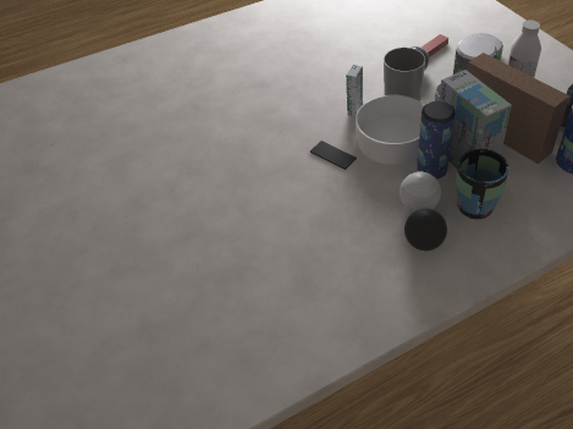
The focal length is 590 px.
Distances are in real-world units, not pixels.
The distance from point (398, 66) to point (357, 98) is 111 mm.
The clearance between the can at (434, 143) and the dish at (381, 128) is 9 mm.
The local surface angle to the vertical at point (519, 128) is 0 degrees.
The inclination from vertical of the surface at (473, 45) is 90 degrees.
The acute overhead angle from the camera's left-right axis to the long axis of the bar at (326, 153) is 41 degrees.
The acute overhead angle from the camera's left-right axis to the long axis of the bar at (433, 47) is 43 degrees.
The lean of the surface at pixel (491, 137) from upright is 0 degrees.
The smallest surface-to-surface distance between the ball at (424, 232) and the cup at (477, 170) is 50 mm.
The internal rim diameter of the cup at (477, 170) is 69 mm.
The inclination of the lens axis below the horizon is 48 degrees.
